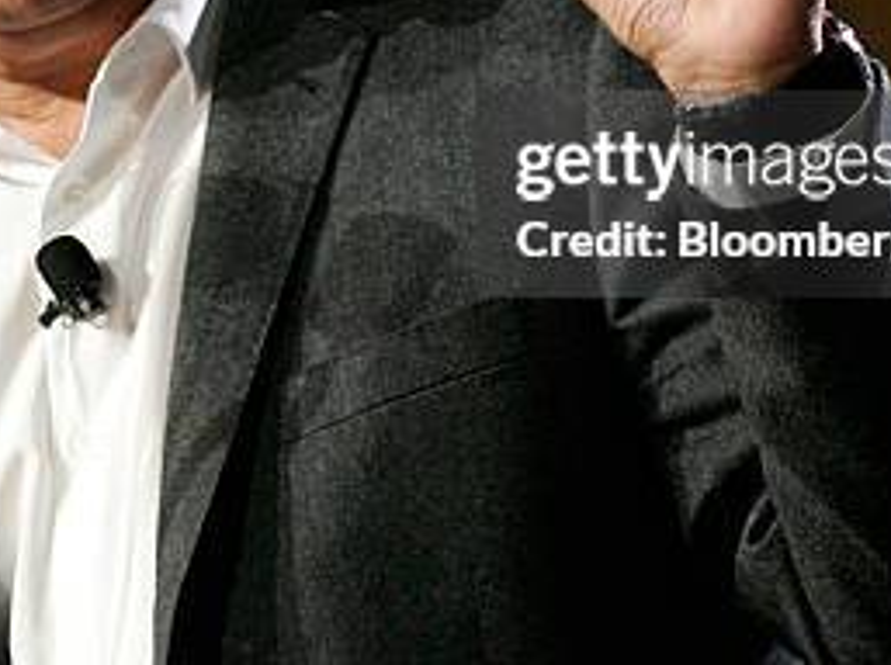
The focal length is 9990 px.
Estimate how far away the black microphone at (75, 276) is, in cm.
352.7
